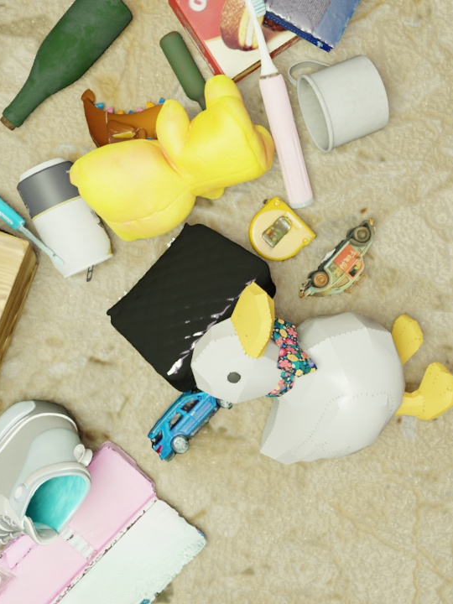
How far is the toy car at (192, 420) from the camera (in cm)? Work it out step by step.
Endpoints: (215, 397), (158, 456)
Real size ≈ 8.8 cm
Size in pixels = √((215 − 158)² + (456 − 397)²) = 82 px
Focal length ≈ 770 px
Depth = focal length × real size ÷ size in pixels = 770 × 8.8 ÷ 82 = 82.6 cm
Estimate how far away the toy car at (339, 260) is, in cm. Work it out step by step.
Endpoints: (372, 218), (302, 296)
Real size ≈ 11.2 cm
Size in pixels = √((372 − 302)² + (296 − 218)²) = 105 px
Depth = focal length × real size ÷ size in pixels = 770 × 11.2 ÷ 105 = 82.1 cm
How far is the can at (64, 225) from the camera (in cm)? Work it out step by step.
Endpoints: (34, 166), (90, 280)
Real size ≈ 13.2 cm
Size in pixels = √((90 − 34)² + (280 − 166)²) = 127 px
Depth = focal length × real size ÷ size in pixels = 770 × 13.2 ÷ 127 = 80.0 cm
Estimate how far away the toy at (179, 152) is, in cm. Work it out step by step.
Endpoints: (87, 205), (246, 109)
Real size ≈ 18.5 cm
Size in pixels = √((246 − 87)² + (205 − 109)²) = 186 px
Depth = focal length × real size ÷ size in pixels = 770 × 18.5 ÷ 186 = 76.6 cm
